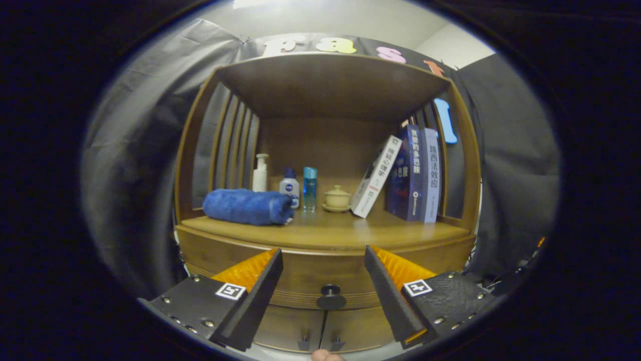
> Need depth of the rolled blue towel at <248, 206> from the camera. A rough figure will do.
260 mm.
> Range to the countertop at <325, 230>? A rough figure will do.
267 mm.
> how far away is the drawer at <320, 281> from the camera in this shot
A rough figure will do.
183 mm.
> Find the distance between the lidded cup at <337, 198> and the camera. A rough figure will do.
444 mm.
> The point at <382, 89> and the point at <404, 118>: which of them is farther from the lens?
The point at <404, 118>.
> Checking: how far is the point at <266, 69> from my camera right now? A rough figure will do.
253 mm.
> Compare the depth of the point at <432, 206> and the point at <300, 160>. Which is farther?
The point at <300, 160>.
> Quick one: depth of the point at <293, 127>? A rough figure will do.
550 mm.
